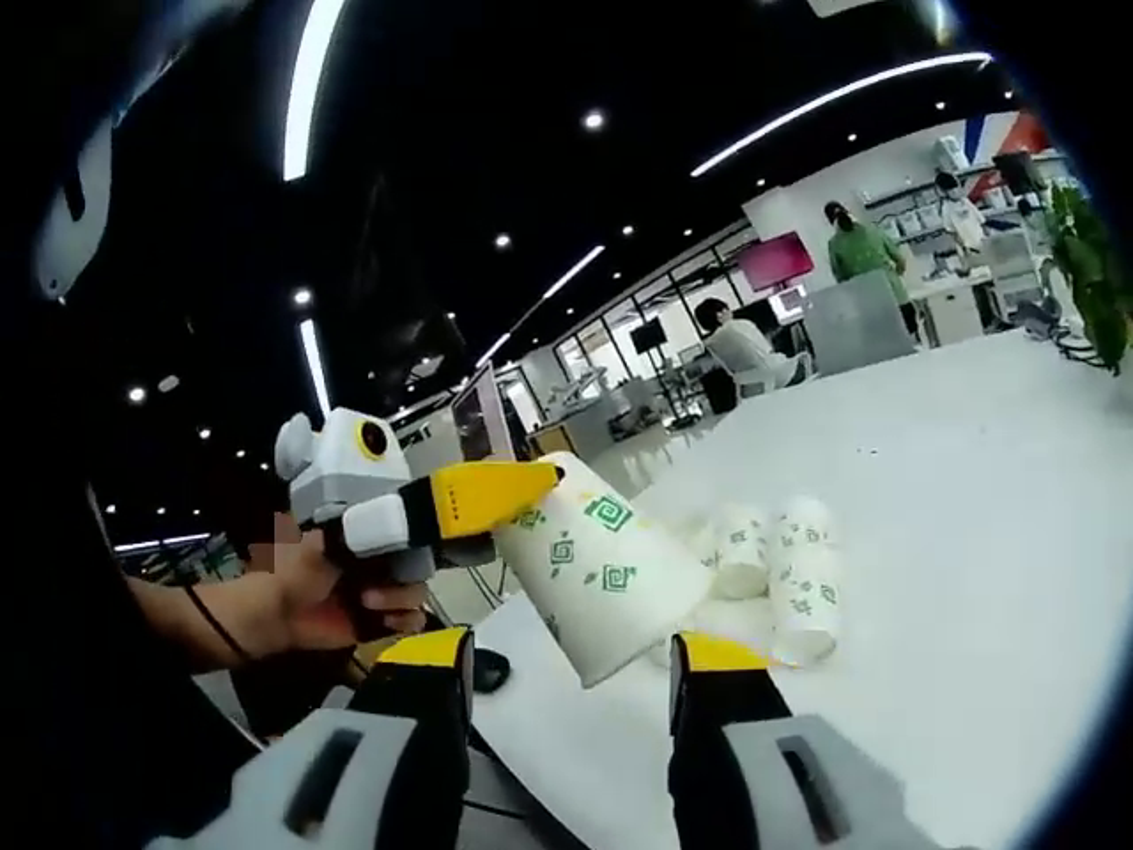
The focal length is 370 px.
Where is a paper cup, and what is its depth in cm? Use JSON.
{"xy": [611, 583], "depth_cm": 11.9}
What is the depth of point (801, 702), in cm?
19.1
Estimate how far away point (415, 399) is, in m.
5.385
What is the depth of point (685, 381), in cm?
482.1
